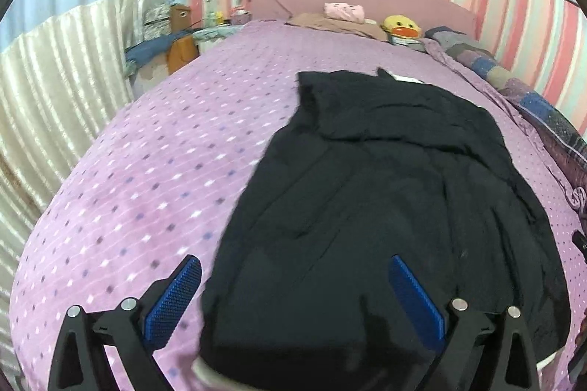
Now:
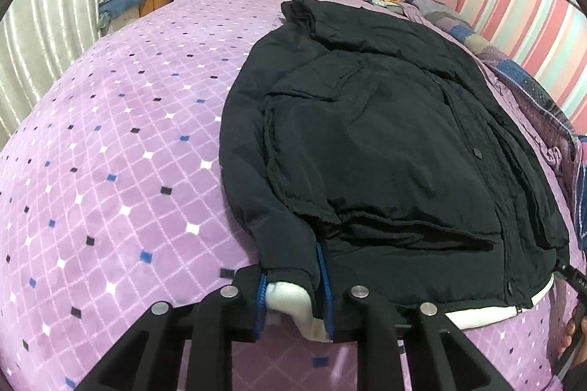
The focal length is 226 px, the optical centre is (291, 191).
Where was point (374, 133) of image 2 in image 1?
[311, 287]
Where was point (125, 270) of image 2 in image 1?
hidden
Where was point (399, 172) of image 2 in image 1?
[317, 330]
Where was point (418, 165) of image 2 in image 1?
[339, 323]
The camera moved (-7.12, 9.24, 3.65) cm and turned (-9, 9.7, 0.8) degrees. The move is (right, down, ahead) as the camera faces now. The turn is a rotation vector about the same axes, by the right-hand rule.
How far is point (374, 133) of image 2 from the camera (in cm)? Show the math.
Match in image 1: (311, 287)
Lens distortion: too large to triangulate
Estimated depth ≈ 14.8 cm
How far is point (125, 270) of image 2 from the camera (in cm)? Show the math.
Match in image 1: hidden, so can't triangulate
Estimated depth ≈ 10.2 cm
